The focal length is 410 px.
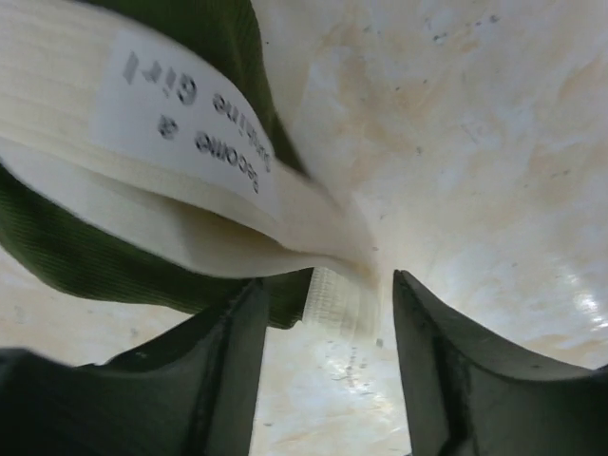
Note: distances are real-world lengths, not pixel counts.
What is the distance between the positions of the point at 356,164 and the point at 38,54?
11.2cm

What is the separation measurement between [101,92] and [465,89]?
12.7 cm

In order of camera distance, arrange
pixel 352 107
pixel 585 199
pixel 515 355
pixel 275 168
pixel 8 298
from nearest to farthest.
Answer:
pixel 515 355
pixel 275 168
pixel 352 107
pixel 585 199
pixel 8 298

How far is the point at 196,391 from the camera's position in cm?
6.6

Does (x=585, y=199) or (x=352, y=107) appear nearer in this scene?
(x=352, y=107)

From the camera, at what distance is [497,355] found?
0.073 metres

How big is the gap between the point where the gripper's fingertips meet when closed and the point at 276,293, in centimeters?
5.1

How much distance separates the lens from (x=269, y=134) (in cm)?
16.0

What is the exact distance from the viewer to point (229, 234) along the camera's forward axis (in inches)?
4.86

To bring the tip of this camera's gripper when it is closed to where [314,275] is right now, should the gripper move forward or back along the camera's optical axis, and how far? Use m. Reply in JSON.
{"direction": "forward", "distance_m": 0.050}

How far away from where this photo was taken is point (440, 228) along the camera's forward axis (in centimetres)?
18.8

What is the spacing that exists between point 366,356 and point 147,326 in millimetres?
118

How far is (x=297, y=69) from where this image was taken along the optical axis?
15.4 cm

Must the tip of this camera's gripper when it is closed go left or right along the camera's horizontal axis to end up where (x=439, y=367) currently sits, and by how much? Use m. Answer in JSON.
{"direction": "right", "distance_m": 0.018}

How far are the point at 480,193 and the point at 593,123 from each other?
53mm

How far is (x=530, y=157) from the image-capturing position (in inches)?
6.72

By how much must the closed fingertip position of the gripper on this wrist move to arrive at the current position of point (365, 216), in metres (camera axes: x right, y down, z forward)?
(0.018, -0.025, 0.036)

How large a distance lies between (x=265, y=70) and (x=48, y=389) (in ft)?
0.439

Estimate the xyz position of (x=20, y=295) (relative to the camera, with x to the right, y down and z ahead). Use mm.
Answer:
(-136, 33, 205)

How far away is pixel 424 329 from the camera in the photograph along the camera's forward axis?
9.3cm

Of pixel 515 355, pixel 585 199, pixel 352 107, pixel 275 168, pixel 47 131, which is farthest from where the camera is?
pixel 585 199

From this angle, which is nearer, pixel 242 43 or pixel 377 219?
pixel 242 43

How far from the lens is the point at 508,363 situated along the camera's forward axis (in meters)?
0.067

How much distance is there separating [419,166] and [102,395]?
0.153 m

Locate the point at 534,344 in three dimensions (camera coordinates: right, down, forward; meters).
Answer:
(0.133, 0.067, 0.226)

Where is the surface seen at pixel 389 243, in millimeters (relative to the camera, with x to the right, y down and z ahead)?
(41, 7, 192)

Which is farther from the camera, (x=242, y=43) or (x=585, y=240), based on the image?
(x=585, y=240)
